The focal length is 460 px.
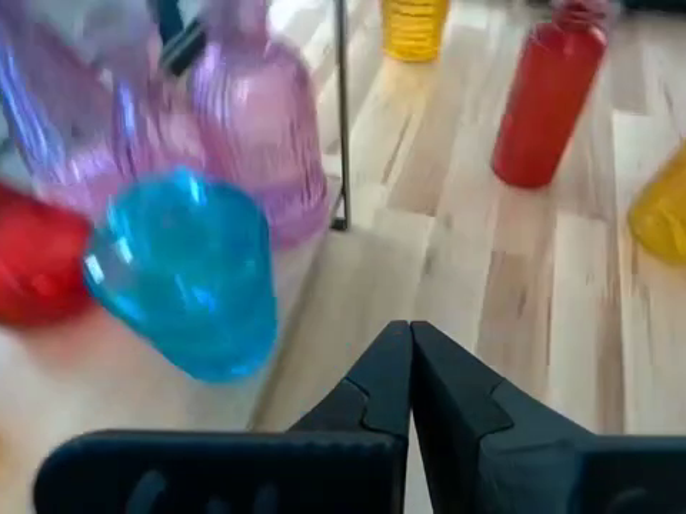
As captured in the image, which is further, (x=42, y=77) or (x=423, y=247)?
(x=423, y=247)

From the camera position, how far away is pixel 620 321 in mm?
282

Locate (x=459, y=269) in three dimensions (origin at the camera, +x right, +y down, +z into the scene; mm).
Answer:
(80, 8, 312)

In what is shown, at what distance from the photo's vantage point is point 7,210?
20.8 centimetres

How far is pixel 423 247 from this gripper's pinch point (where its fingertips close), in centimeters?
22.1

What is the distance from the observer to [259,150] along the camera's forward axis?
220mm

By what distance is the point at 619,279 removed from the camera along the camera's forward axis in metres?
0.301

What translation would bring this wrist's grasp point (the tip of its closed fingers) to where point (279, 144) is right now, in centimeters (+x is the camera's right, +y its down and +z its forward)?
(-4.7, -7.3, 11.3)

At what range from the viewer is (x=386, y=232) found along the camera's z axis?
0.335m

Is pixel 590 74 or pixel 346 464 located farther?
pixel 590 74

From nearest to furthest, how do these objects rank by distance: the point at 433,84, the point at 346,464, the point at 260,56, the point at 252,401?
the point at 346,464 < the point at 260,56 < the point at 252,401 < the point at 433,84

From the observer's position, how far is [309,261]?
0.269 meters

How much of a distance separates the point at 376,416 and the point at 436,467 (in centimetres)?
2.4

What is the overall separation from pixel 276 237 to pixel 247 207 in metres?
0.090

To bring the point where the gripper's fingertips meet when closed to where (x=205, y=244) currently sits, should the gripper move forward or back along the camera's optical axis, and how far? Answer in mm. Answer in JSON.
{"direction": "forward", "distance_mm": 52}

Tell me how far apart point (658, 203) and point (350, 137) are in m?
0.238

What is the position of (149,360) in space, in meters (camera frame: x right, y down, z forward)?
(-0.095, 0.051, 0.233)

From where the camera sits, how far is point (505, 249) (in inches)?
12.61

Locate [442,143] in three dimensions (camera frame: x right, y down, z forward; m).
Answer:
(0.085, -0.097, 0.390)

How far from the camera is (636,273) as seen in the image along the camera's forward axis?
0.304m

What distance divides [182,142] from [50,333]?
118 mm

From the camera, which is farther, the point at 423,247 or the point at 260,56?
the point at 423,247

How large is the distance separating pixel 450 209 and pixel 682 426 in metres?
0.197

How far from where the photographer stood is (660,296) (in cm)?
29.2

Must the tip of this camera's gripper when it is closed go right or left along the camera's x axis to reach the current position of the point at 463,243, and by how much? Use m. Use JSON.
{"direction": "right", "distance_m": 0.069}

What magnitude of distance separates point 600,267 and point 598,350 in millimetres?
65

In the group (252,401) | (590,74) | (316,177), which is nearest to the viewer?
(252,401)
